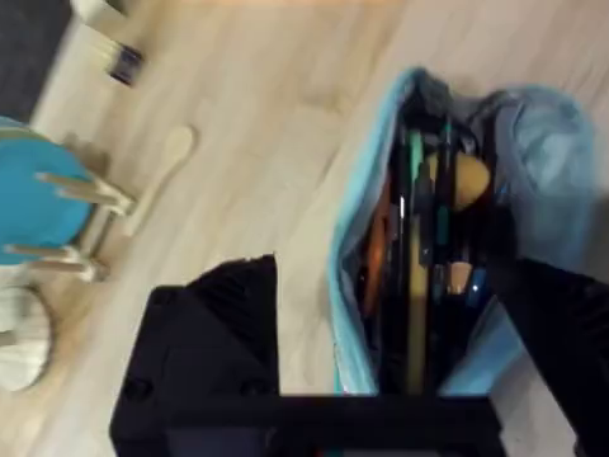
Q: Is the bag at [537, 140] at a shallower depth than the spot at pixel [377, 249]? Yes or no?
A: yes
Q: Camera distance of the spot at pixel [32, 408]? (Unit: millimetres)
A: approximately 432 mm
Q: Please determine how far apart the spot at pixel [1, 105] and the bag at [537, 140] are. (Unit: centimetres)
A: approximately 215.0 cm
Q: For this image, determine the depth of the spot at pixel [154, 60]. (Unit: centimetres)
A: approximately 41.3 cm
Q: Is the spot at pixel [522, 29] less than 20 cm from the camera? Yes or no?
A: no
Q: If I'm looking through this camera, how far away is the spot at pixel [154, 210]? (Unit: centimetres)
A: approximately 39.9 cm
